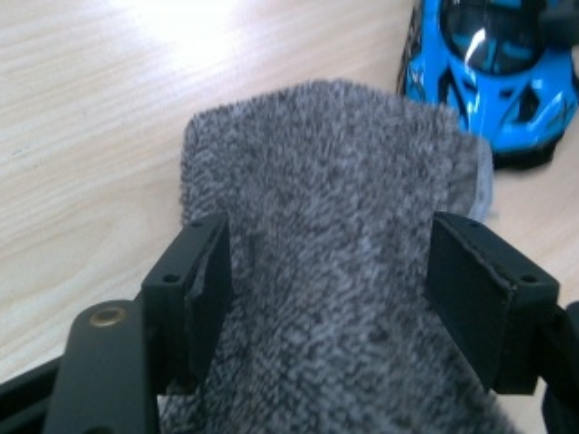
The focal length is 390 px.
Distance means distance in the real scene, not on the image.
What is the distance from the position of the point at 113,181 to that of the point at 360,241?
9.8cm

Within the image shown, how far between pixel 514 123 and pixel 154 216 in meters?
0.14

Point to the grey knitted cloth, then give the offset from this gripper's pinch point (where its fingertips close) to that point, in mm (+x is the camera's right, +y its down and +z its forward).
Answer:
[333, 225], offset (4, -5, 15)

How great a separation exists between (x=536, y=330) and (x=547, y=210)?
0.340 feet

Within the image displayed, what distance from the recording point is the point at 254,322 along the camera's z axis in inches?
4.14

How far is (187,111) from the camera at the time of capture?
17.0 cm

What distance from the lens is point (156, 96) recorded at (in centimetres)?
17.3

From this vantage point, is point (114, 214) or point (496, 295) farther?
point (114, 214)

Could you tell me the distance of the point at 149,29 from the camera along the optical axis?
7.56 inches

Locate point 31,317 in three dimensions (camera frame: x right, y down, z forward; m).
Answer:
(-0.085, 0.033, 0.129)

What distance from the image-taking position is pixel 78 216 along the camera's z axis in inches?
5.74

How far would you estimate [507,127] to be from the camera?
142 millimetres

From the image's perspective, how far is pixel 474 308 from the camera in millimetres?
80

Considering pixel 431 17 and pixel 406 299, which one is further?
pixel 431 17

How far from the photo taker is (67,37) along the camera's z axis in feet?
0.61

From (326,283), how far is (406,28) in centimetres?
15.3

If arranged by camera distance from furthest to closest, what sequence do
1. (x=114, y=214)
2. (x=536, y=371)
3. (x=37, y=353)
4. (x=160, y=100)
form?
(x=160, y=100)
(x=114, y=214)
(x=37, y=353)
(x=536, y=371)

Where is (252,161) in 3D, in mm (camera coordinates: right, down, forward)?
(-15, -22, 154)
